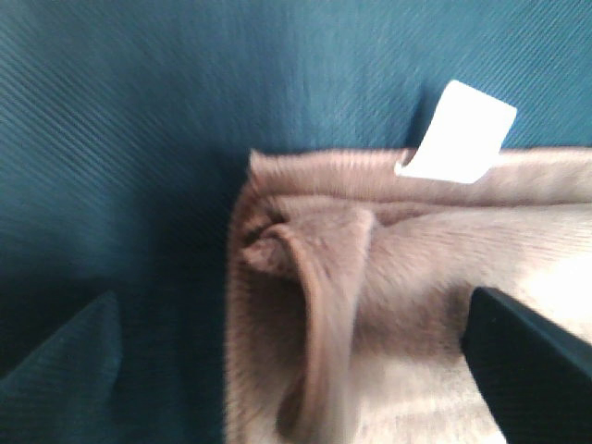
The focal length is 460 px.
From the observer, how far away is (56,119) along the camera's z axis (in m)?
0.109

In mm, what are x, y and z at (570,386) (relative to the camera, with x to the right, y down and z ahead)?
(49, 33, 81)

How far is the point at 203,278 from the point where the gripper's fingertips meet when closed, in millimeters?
27

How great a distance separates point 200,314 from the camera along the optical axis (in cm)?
12.3

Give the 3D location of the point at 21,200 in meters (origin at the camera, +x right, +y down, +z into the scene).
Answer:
(-0.064, 0.000, 0.108)

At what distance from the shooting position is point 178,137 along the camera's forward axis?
11.8 cm

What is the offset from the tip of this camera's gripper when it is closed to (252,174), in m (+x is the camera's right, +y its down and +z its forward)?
(-0.011, -0.039, 0.004)

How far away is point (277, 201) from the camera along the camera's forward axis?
0.408 ft

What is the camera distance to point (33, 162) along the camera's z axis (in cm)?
10.8

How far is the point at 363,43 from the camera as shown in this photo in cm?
13.3

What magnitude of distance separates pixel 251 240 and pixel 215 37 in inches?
2.13

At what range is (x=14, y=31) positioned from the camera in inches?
4.13

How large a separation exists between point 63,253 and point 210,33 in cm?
6.6

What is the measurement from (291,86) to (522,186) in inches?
3.29

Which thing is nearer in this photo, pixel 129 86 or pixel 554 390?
pixel 554 390

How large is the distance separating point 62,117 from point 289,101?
57mm

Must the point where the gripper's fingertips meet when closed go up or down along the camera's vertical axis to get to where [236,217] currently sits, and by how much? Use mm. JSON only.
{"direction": "up", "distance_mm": 27}

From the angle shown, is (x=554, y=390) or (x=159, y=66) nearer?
(x=554, y=390)

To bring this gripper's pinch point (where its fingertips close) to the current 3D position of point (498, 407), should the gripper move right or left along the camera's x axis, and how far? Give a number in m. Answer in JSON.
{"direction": "right", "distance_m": 0.047}

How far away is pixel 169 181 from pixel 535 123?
0.390 feet

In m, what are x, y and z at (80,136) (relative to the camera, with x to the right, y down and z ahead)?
(-0.052, -0.016, 0.111)

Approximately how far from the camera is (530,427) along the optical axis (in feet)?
0.310

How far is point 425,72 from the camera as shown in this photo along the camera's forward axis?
5.48 inches

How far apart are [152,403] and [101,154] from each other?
0.065 meters

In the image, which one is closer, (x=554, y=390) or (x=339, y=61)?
(x=554, y=390)
